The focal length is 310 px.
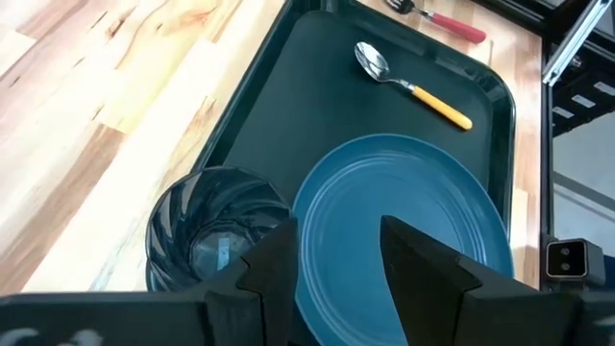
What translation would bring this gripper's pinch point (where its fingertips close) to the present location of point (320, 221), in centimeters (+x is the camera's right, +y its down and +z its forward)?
(0.0, 2.7, 20.9)

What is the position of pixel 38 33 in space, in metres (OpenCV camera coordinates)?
(-0.287, -0.152, 0.326)

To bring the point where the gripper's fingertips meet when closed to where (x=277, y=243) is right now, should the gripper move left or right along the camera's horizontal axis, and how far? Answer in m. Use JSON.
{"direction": "left", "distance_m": 0.019}

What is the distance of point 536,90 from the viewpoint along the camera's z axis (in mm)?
505

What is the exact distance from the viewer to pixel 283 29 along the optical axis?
0.399m

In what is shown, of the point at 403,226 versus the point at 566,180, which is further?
the point at 566,180

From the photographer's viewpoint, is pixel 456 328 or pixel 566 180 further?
pixel 566 180

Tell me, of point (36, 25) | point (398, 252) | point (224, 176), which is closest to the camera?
point (398, 252)

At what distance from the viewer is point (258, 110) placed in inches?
14.11

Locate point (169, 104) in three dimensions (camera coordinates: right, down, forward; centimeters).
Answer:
(-15.2, -7.8, 33.5)

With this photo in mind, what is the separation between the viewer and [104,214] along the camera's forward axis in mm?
281

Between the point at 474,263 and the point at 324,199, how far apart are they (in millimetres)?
257

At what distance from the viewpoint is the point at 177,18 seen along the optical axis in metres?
0.377

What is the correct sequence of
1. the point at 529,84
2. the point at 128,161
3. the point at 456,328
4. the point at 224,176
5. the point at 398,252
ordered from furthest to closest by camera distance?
the point at 529,84 > the point at 128,161 > the point at 224,176 > the point at 398,252 > the point at 456,328

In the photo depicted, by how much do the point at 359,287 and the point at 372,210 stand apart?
0.084m

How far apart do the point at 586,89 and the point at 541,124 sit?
245mm

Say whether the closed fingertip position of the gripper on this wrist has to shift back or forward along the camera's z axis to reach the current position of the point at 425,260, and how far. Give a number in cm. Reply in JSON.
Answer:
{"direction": "back", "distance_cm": 3.7}

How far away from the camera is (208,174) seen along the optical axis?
20.3 cm

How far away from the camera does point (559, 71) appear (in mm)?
511

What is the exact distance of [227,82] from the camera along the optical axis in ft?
1.192

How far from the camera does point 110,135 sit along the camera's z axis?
30.8 centimetres

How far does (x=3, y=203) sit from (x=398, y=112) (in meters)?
0.421

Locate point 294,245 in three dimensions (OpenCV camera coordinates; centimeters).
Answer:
(-0.5, 2.0, 8.9)

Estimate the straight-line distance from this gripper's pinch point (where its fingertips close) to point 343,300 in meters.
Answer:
0.214

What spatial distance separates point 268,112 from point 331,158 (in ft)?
0.315

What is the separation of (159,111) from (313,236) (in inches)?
8.22

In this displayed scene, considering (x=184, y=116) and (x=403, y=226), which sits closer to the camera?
(x=403, y=226)
